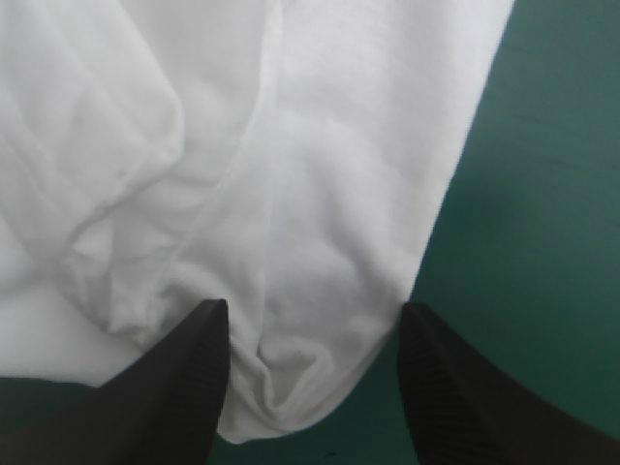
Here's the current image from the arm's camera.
How much more must the gripper move forward for its fingers to be level with the T-shirt at pixel (291, 377)?
=> 0.5 cm
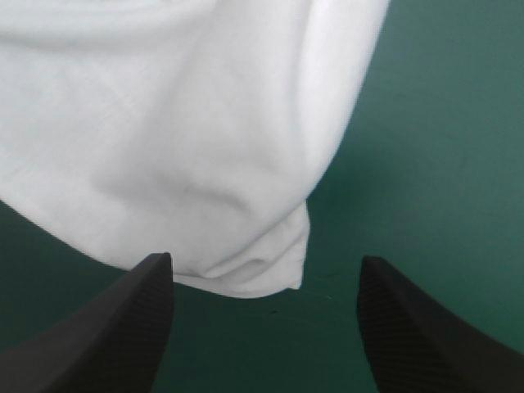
How much more must the gripper move forward for its fingers to be level with the cover at pixel (221, 139)?
A. 30.5 cm
B. 17.3 cm
C. 5.5 cm
D. 9.8 cm
=> C. 5.5 cm
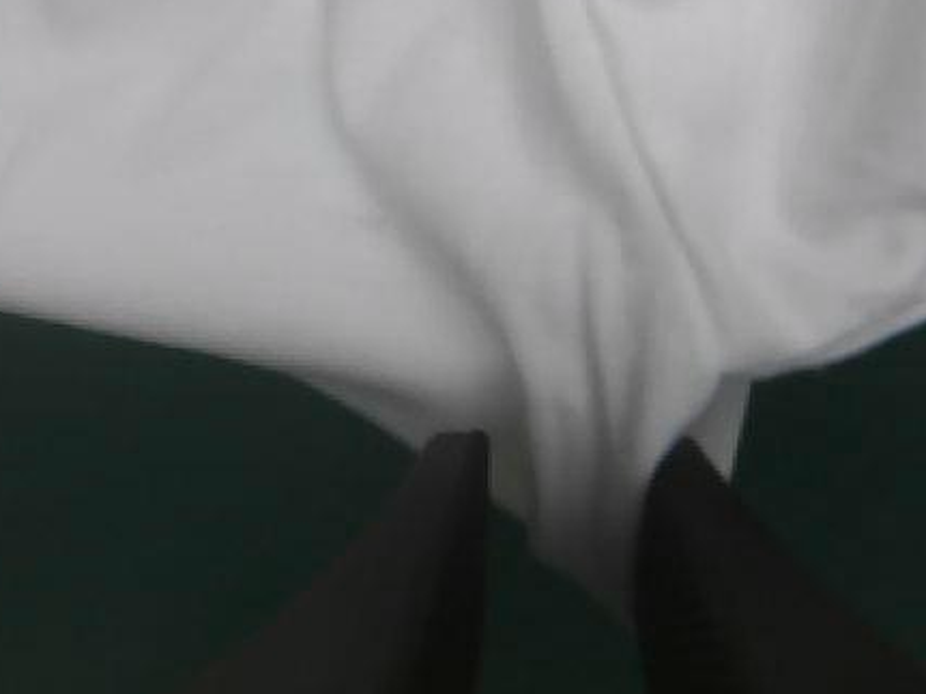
How much more must the gripper move forward for its fingers to be level with the T-shirt at pixel (572, 304)?
A. 1.0 cm
B. 2.1 cm
=> A. 1.0 cm
